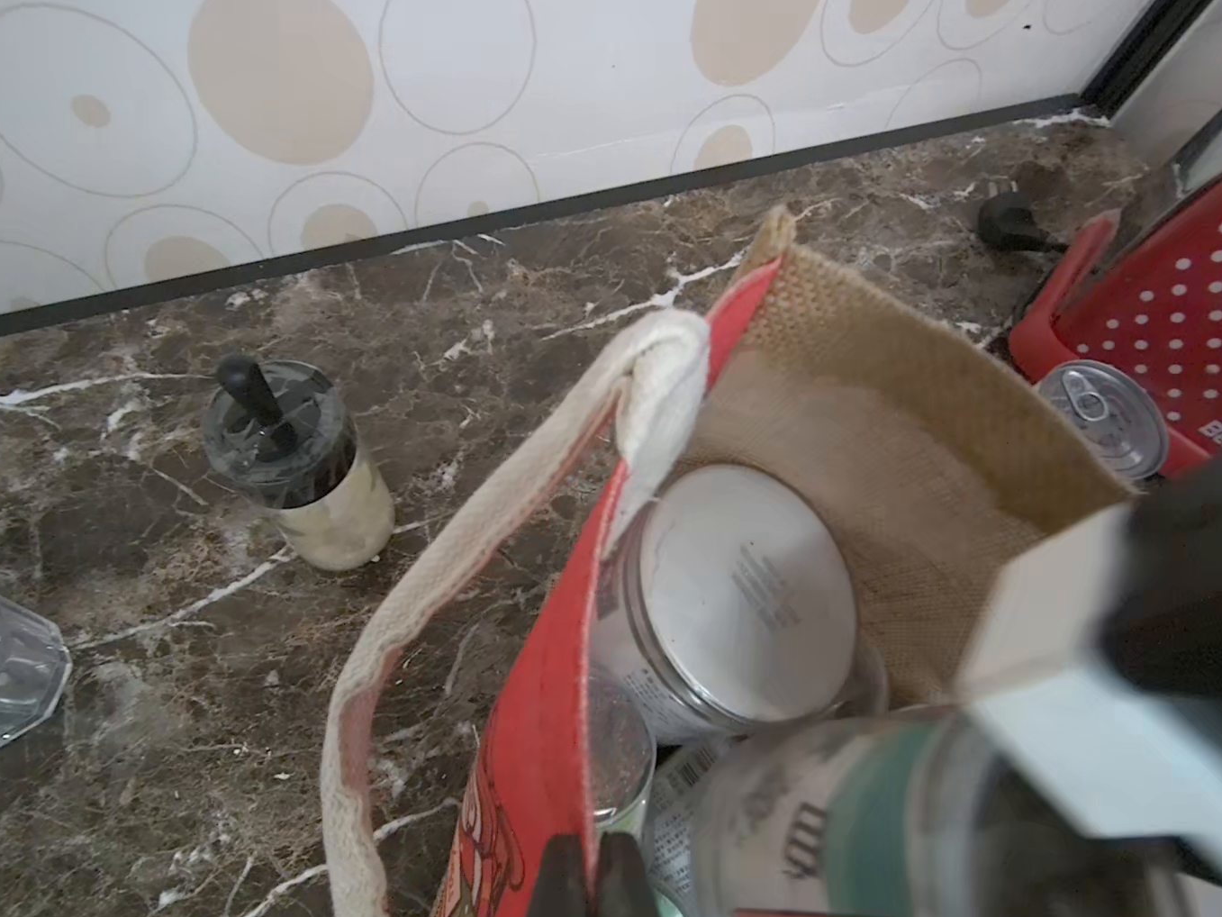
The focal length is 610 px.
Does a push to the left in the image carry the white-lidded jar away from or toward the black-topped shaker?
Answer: toward
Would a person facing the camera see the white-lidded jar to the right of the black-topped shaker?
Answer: no
